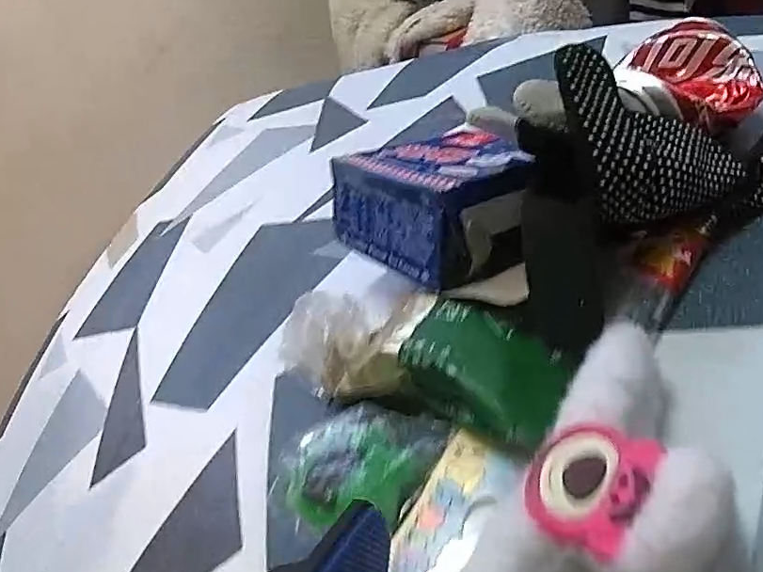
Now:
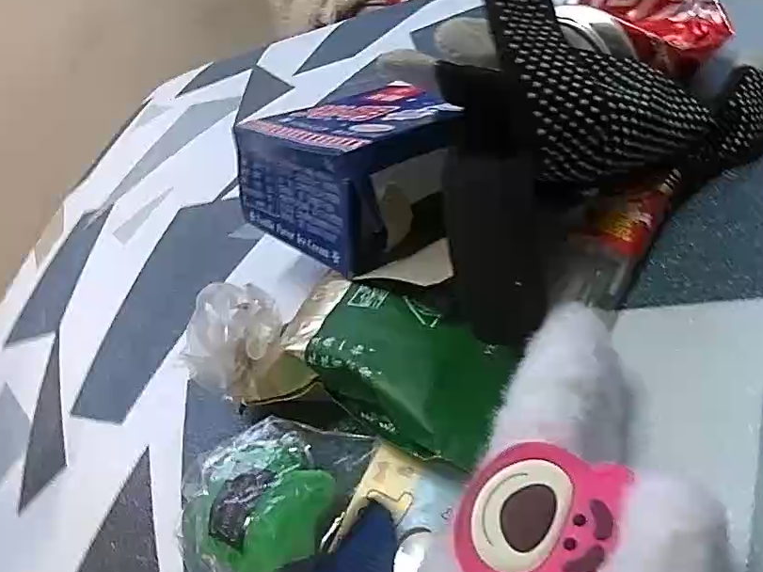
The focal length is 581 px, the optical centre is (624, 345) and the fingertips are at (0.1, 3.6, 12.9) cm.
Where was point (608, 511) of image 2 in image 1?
[645, 475]
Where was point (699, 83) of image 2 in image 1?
[735, 139]
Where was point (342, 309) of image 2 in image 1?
[432, 319]
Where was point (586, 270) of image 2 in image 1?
[635, 297]
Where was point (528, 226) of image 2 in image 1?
[589, 257]
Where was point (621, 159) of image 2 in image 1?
[666, 206]
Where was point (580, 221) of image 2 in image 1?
[631, 256]
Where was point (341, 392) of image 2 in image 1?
[427, 387]
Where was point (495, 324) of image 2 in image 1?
[561, 335]
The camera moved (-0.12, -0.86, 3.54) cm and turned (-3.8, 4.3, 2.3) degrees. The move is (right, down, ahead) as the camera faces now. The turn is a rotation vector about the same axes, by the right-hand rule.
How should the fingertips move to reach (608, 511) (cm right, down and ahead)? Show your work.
In image 1: (645, 475)
Lens distortion: small
Corrected for the turn = (645, 475) rotated by (3.8, -4.3, -2.3) degrees = (606, 435)
Shift in y = 435 - 511 = -76 px
Pixels from centre = 435 - 345 = 90 px
Depth = (focal length * move down - pixels from centre * move ahead) / shift = (581 * (-0.86) - 90 * 3.54) / (-76) = (-499.66 - 318.6) / (-76) = -818.26 / (-76) = 10.8 cm
Right of the camera = (x - centre x) * depth / focal length = (608 - 624) * 10.8 / 581 = -0.3 cm
Down from the camera = (y - centre y) * depth / focal length = (511 - 345) * 10.8 / 581 = 3.1 cm
Offset = (right, down, depth) - fingertips = (-0.3, 3.1, 10.8) - (0.1, 3.6, 12.9) = (-0.4, -0.5, -2.1) cm
Is that point where the fingertips would close? yes
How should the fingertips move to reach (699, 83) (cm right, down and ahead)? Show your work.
In image 1: (735, 139)
Lens distortion: too large to triangulate
Estimated depth: about 20.8 cm
Right of the camera: about 2.9 cm
Down from the camera: about -10.2 cm
Offset = (right, down, depth) - fingertips = (2.9, -10.2, 20.8) - (0.1, 3.6, 12.9) = (2.8, -13.8, 7.9) cm
Is that point where the fingertips would close? no
